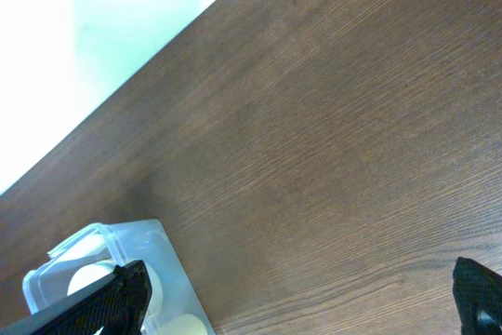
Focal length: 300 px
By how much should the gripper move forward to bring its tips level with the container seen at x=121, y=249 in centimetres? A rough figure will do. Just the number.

21

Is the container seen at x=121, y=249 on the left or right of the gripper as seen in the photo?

left

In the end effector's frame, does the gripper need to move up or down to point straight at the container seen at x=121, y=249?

down

